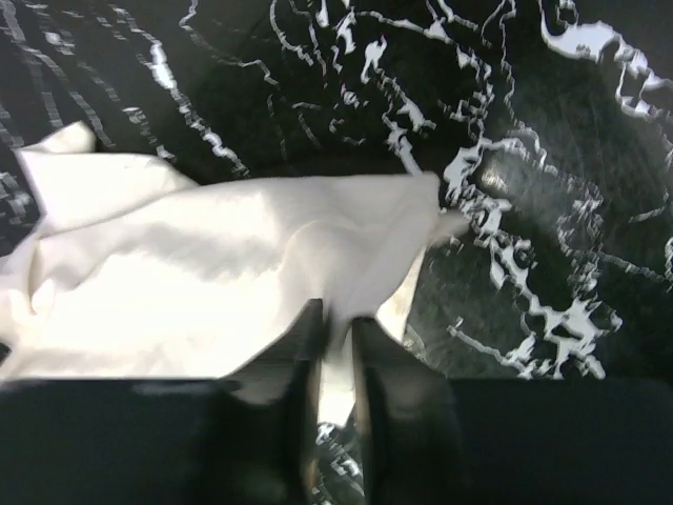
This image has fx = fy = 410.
Question: Estimate the left/right move needed to align the gripper with the cloth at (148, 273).
Answer: Left by 12.1 centimetres.

Question: How far ahead of your fingertips is the cloth, counting only the way the gripper faces?
Answer: 8.0 centimetres.

